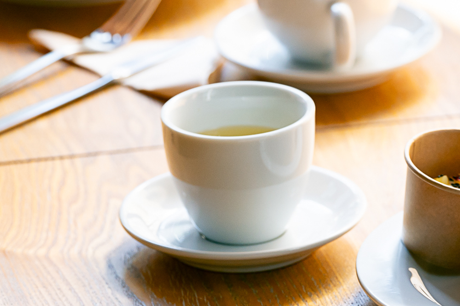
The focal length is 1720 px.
Operator: Please tell me how long the tea cup saucer seen at (x=287, y=248) is. Measure in centimetres. Digits only.
Robot: 14.6
Operator: How far does the butter knife on table seen at (x=131, y=72) sit from the tea cup saucer seen at (x=287, y=248)? Measure in centimetres. Digits only.
Robot: 31.1
Operator: Estimate the distance between the camera and the butter knife on table seen at (x=131, y=72). Measure in centimetres. Digits only.
Robot: 128.2
